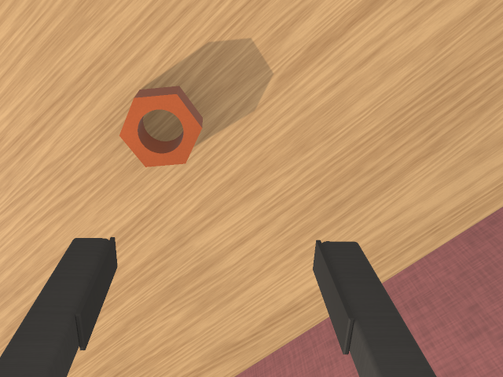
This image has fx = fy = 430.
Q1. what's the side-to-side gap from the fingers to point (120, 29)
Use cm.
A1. left 4.2

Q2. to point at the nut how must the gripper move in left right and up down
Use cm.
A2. left 2.8, up 0.1

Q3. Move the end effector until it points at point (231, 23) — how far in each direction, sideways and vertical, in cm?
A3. right 0.6, up 5.5

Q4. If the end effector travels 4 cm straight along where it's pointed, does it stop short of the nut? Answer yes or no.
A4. Yes

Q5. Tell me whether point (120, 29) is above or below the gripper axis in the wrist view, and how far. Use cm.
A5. up 5.2

